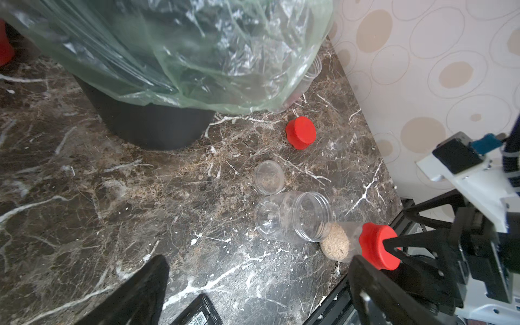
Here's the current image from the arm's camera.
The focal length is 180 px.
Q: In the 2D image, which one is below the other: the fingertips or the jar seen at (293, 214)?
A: In the 2D image, the fingertips are below the jar seen at (293, 214).
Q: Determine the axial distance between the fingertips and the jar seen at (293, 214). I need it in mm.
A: 123 mm forward.
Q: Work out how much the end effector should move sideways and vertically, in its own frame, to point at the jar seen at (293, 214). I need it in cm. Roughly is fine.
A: In the gripper frame, pointing the fingers straight at the jar seen at (293, 214) calls for a shift of 5 cm right and 8 cm down.
